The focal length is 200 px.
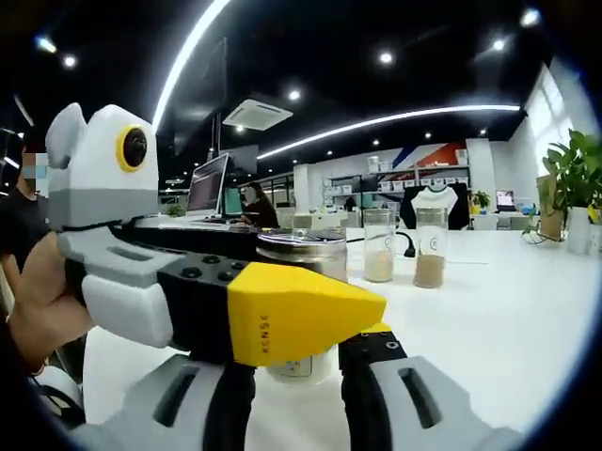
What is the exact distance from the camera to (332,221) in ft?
12.106

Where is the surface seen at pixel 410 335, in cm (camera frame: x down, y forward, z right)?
(11.0, 15.3, 11.2)

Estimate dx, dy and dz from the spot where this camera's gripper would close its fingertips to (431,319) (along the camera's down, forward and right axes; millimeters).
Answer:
(51, 41, 139)

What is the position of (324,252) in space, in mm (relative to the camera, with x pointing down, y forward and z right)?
(11, 83, 11)

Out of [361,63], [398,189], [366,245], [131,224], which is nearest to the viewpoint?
[131,224]

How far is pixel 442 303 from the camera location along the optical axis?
195 mm

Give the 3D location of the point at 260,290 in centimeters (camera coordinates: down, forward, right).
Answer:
(1.5, 4.5, -0.9)

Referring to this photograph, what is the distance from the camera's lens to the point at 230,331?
0.147ft

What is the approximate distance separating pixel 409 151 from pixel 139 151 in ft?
18.843

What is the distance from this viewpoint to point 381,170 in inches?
191.94

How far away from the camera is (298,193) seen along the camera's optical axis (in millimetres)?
5544

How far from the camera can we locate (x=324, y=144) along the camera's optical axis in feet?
17.541

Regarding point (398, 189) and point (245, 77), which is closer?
point (245, 77)

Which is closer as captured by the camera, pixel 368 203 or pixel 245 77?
pixel 245 77

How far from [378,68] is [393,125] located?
234.9 cm

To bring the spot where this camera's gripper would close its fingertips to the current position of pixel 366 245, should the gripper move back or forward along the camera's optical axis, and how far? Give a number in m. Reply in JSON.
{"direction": "forward", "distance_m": 0.193}

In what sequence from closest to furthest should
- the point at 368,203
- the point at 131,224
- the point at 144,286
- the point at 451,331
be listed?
the point at 144,286, the point at 131,224, the point at 451,331, the point at 368,203

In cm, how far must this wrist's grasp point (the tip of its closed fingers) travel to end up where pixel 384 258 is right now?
21.4

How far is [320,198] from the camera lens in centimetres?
566.3

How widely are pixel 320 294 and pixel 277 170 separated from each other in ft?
19.051

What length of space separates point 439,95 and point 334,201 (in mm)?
3963

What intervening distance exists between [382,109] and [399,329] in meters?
4.221

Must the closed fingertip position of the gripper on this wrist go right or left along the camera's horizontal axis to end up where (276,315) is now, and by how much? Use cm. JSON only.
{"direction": "left", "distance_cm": 1.7}

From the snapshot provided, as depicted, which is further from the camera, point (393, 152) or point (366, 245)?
point (393, 152)

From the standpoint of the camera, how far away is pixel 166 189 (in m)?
4.776

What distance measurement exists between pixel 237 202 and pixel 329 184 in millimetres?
4095

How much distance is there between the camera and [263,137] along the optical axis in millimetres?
4554
